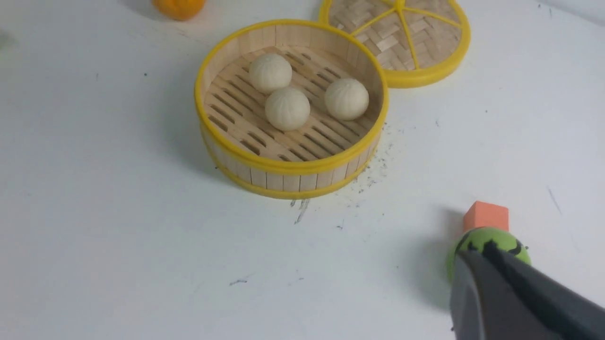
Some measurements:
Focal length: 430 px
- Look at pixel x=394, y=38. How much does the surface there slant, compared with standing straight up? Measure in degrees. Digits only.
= 73
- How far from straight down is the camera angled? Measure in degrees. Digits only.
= 34
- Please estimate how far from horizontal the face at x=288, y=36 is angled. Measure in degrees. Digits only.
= 85
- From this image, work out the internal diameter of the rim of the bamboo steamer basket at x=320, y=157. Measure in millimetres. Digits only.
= 212
